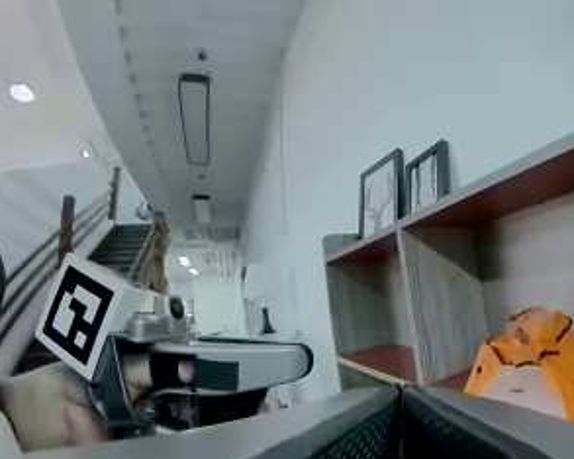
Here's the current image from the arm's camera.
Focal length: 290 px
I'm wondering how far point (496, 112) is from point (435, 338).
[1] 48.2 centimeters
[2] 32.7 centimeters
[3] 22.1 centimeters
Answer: [2] 32.7 centimeters
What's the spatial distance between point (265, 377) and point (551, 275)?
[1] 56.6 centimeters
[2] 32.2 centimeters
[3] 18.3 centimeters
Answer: [2] 32.2 centimeters
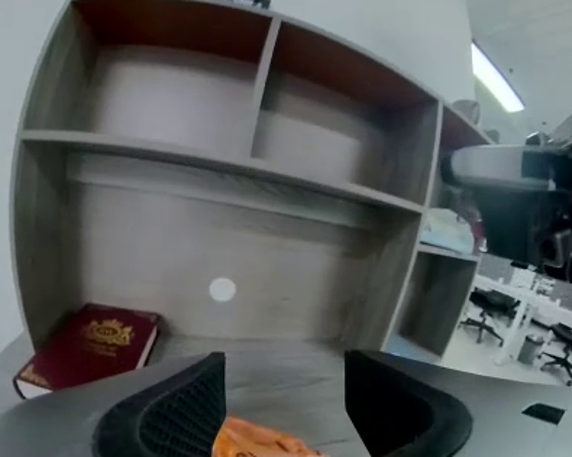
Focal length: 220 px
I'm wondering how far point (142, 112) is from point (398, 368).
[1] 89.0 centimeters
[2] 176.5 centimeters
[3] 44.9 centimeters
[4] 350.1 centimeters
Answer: [3] 44.9 centimeters
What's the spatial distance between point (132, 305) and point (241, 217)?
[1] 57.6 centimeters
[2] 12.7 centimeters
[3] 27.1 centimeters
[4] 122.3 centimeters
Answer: [3] 27.1 centimeters
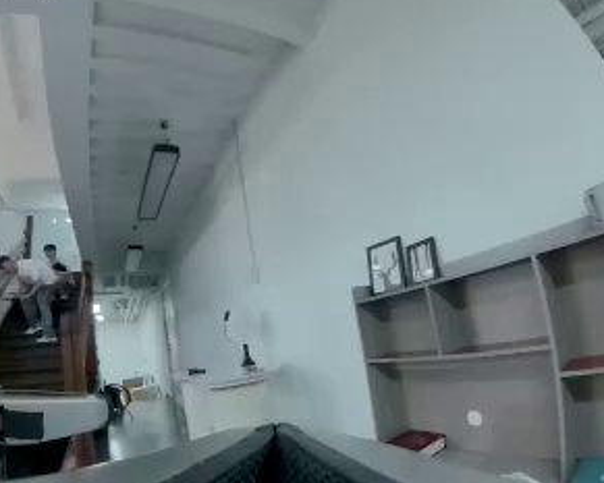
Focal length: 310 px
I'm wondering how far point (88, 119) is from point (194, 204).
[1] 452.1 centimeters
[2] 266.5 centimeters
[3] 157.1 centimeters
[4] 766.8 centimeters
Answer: [3] 157.1 centimeters
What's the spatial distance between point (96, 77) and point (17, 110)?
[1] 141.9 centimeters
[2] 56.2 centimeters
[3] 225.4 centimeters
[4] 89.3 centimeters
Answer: [3] 225.4 centimeters
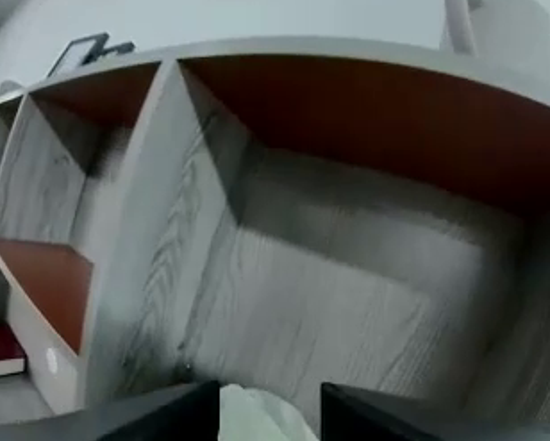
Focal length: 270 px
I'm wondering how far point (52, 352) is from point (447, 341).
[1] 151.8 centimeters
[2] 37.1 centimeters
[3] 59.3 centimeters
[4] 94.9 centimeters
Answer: [3] 59.3 centimeters
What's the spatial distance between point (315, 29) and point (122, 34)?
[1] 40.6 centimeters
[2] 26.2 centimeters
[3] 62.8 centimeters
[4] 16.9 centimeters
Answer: [1] 40.6 centimeters
